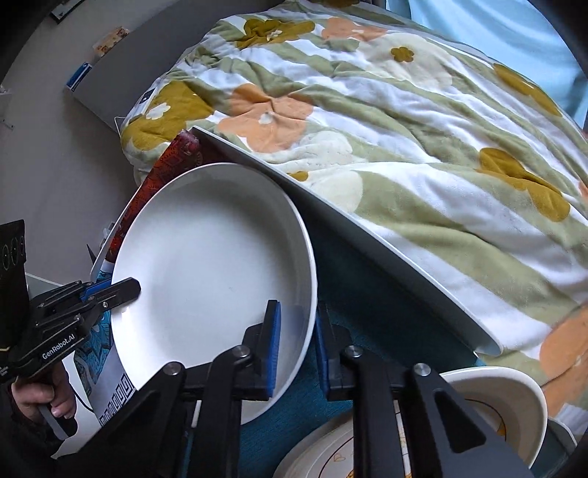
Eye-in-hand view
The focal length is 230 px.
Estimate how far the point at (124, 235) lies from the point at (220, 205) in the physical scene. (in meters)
0.094 meters
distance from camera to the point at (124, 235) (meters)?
0.153 meters
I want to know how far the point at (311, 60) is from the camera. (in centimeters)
44.9 centimeters
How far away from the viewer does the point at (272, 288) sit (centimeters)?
13.7 centimeters
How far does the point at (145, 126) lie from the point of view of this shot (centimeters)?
40.7 centimeters
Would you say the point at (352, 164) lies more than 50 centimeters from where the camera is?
No
